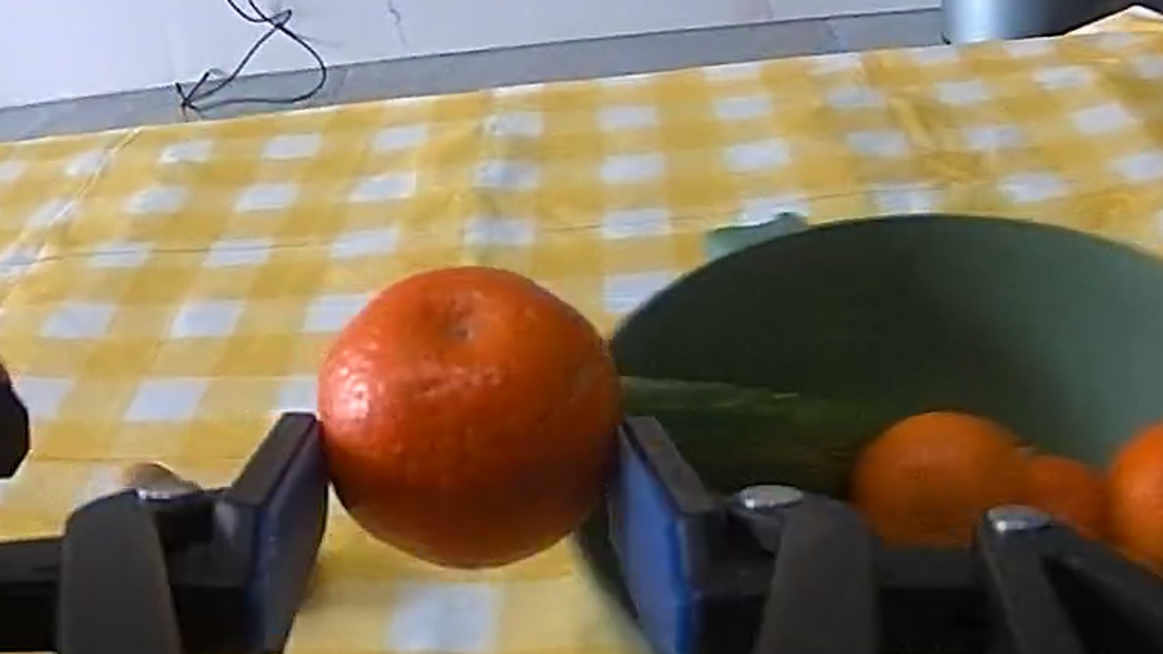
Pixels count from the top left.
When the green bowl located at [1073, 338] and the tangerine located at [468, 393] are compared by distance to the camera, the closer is the tangerine.
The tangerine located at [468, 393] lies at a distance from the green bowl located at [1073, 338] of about 25.9 centimetres.
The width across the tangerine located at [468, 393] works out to 3.6 centimetres.
